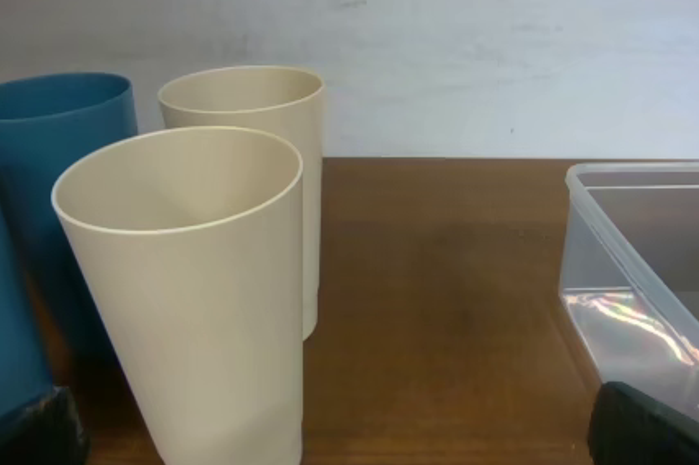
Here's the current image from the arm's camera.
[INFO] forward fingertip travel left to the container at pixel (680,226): 26.4 centimetres
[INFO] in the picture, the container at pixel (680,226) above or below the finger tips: above
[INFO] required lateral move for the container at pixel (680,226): right
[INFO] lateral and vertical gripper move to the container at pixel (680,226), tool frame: 23.8 centimetres to the right and 9.2 centimetres down
